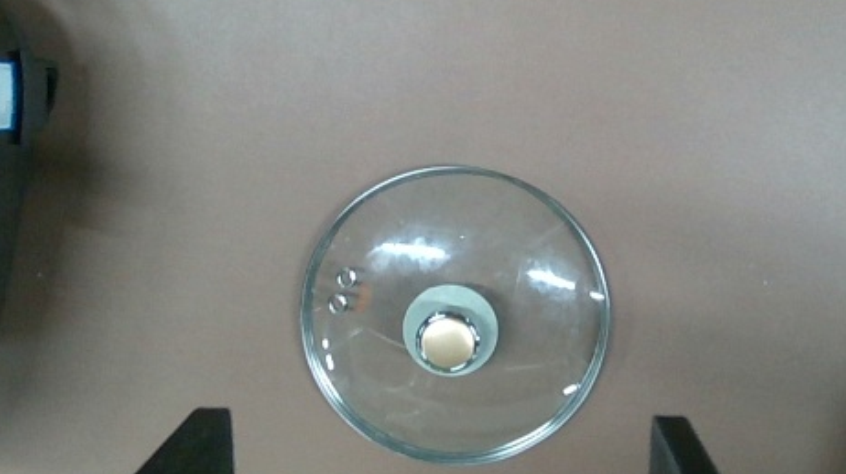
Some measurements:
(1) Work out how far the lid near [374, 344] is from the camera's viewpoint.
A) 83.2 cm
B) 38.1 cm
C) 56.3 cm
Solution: C
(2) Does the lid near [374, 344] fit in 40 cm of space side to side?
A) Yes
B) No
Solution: A
